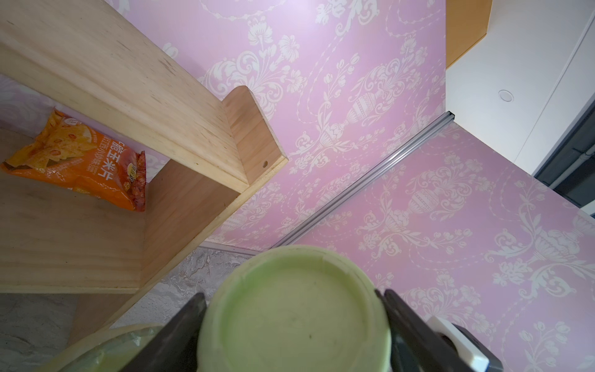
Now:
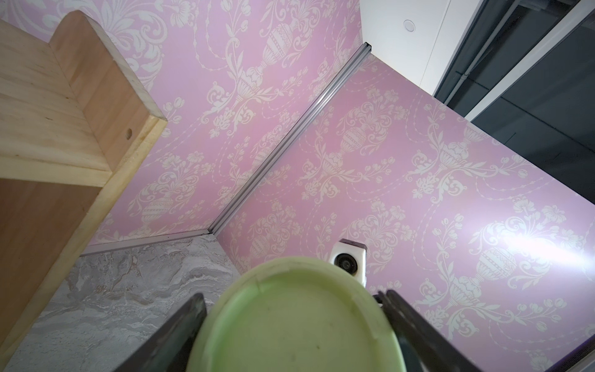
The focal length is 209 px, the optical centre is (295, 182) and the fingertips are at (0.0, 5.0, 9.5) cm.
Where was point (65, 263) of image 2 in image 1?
[201, 238]
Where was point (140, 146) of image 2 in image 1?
[269, 173]
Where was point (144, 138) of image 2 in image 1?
[273, 168]
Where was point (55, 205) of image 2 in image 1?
[206, 198]
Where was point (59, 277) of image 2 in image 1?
[193, 246]
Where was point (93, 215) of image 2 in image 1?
[228, 210]
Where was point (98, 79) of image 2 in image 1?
[250, 127]
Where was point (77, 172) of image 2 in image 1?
[234, 181]
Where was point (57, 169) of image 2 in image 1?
[228, 177]
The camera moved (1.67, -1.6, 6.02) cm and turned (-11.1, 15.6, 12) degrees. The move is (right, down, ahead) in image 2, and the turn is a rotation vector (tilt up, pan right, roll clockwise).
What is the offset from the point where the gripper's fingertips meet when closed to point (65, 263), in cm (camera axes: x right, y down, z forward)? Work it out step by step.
In image 1: (201, 238)
Lens distortion: small
Without the rotation = (201, 238) rotated by (11.1, -15.6, -12) degrees = (140, 229)
Shift in x = 140 - 65 = 75 px
Pixels from centre = 140 - 295 = -155 px
Depth = (focal length · move right - pixels from centre · move ahead) / shift = (209 · 1.67 - (-155) · 6.02) / 75 = (349.03 - (-933.1)) / 75 = 1282.13 / 75 = 17.1 cm
Right of the camera ≈ -18.9 cm
Down from the camera ≈ 6.2 cm
From the fingertips = (right, down, depth) - fingertips = (-18.9, 6.2, 17.1) - (0.0, 5.0, 9.5) = (-18.9, 1.2, 7.6) cm
Would closing now pinch that exact spot? no
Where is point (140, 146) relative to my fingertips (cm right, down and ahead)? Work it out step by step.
In image 1: (269, 173)
Lens distortion: small
Without the rotation = (269, 173) rotated by (11.1, -15.6, -12) degrees = (200, 142)
Shift in x = 200 - 140 = 60 px
Pixels from centre = 200 - 295 = -95 px
Depth = (focal length · move right - pixels from centre · move ahead) / shift = (209 · 1.67 - (-95) · 6.02) / 60 = (349.03 - (-571.9)) / 60 = 920.93 / 60 = 15.3 cm
Right of the camera = (x - centre x) · depth / focal length = (140 - 295) · 15.3 / 209 = -11.3 cm
Down from the camera = (y - centre y) · depth / focal length = (146 - 182) · 15.3 / 209 = -2.6 cm
From the fingertips = (right, down, depth) - fingertips = (-11.3, -2.6, 15.3) - (0.0, 5.0, 9.5) = (-11.3, -7.6, 5.8) cm
Would closing now pinch that exact spot? no
